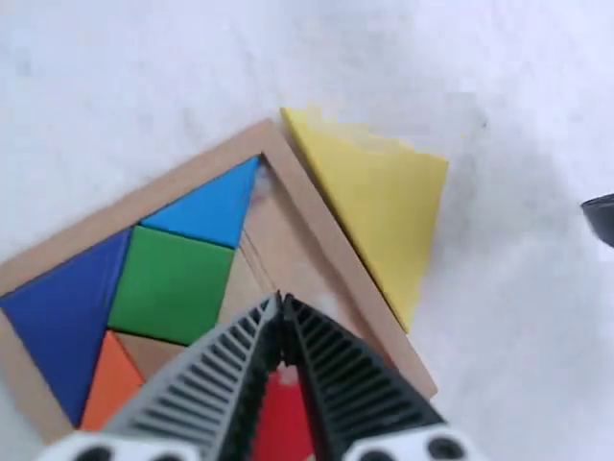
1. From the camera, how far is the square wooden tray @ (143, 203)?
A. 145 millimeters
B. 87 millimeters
A
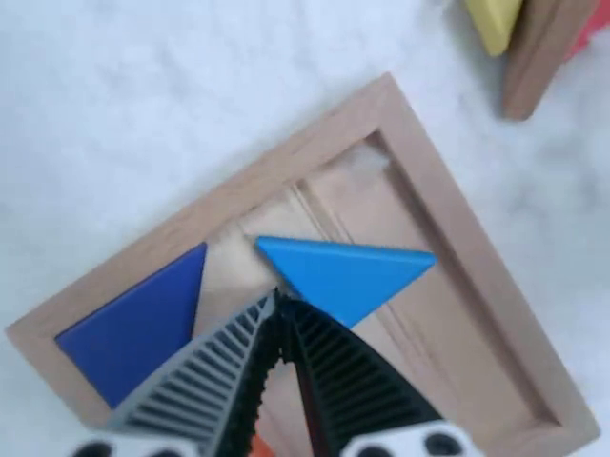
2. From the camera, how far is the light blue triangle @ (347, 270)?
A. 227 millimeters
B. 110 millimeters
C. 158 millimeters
B
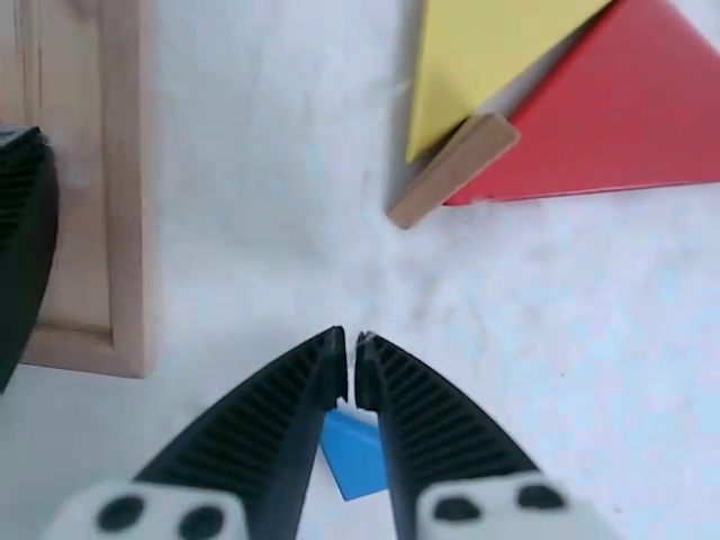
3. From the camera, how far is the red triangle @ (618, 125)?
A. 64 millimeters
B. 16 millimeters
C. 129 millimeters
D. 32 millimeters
C
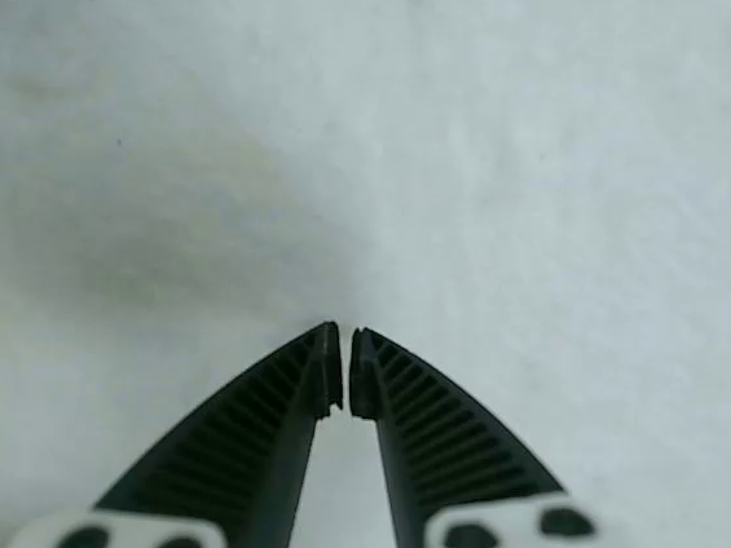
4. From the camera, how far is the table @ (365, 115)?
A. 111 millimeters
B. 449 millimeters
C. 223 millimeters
A
